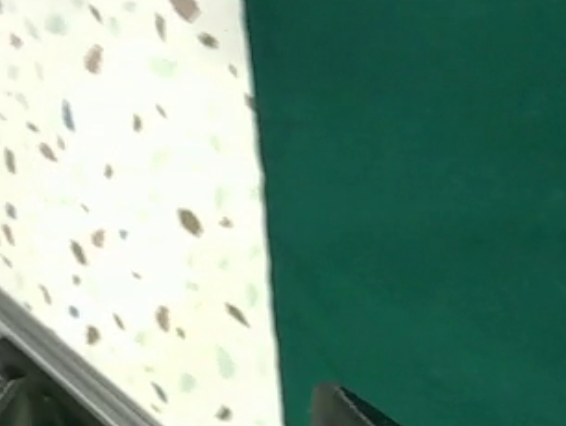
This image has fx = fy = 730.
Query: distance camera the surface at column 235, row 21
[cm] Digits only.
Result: 34.8
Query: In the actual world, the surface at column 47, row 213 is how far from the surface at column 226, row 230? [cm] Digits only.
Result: 19.8
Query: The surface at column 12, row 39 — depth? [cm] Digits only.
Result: 49.1
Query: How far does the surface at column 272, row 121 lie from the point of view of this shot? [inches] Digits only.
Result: 13.5
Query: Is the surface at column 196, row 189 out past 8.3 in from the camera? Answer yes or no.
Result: yes
